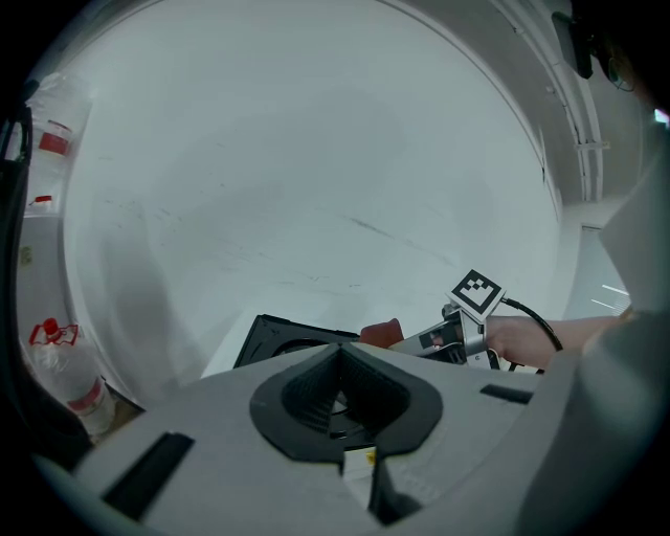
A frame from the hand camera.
I want to know how far the cloth located at (384, 334) is from the camera.
[A] 24.0 cm
[B] 5.4 cm
[C] 50.5 cm
[D] 11.4 cm
A
What's the range from the camera to the stove located at (274, 340)?
[A] 12.0 cm
[B] 22.3 cm
[C] 6.4 cm
[D] 41.6 cm
B
What depth does the camera see the point at (237, 221) at?
[A] 54.8 cm
[B] 110.2 cm
[C] 27.3 cm
[D] 221.6 cm
C
Depth to the point at (207, 222), please.
[A] 67.4 cm
[B] 41.8 cm
[C] 25.9 cm
[D] 108.8 cm
C
